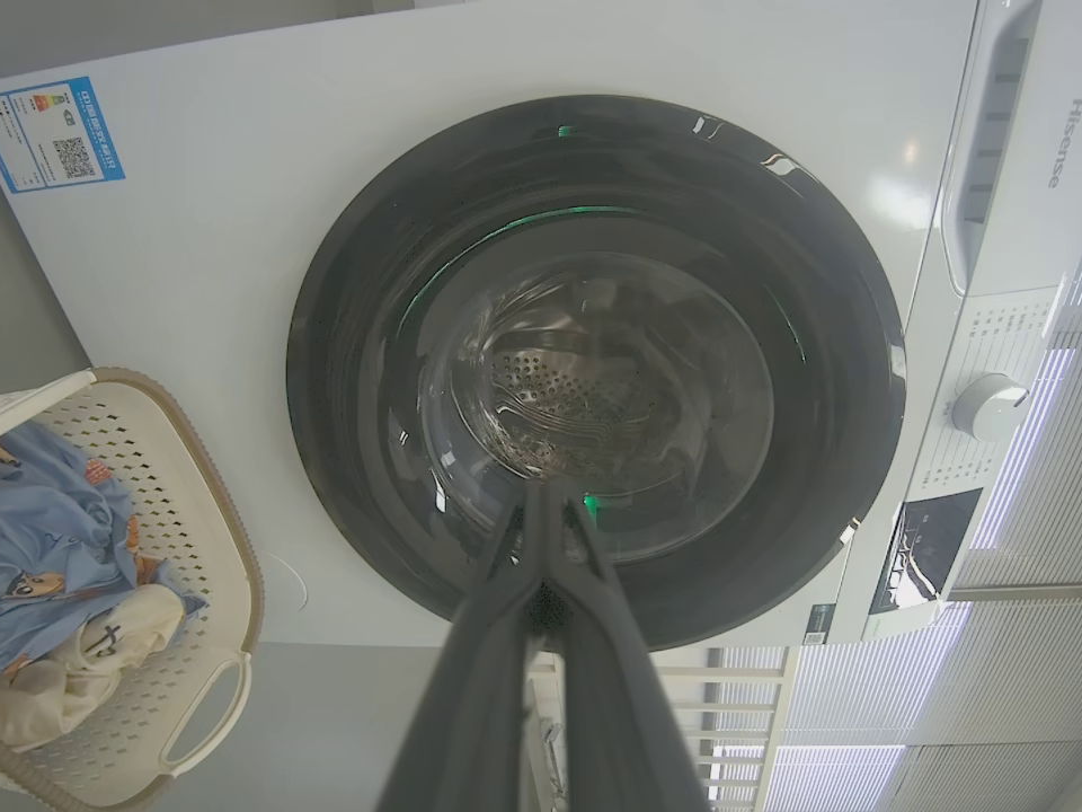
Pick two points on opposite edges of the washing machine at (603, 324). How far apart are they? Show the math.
Actual size ≈ 78.5 cm
Edge pixels: (73, 324), (1047, 324)
Apparent size = 1047 - 73 = 974 px
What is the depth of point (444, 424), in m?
0.517
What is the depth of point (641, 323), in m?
0.460
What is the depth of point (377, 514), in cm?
49.0
